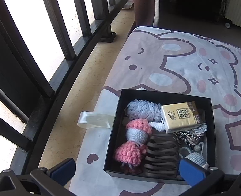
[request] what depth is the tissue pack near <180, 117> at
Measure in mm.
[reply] 282 mm.
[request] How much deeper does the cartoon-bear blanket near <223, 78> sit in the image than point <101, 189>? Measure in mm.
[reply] 139 mm more distance.
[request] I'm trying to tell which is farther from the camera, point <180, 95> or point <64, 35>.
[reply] Point <64, 35> sits farther back.
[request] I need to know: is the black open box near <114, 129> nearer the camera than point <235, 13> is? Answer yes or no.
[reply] Yes
